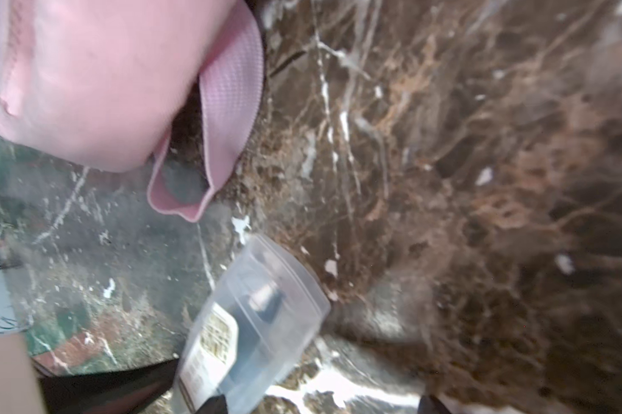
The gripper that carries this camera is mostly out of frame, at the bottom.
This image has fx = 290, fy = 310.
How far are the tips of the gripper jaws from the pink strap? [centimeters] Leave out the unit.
10.8
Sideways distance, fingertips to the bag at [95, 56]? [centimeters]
5.8 left
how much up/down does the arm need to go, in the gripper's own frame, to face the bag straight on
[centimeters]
9.6 up
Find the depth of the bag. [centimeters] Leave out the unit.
7.6
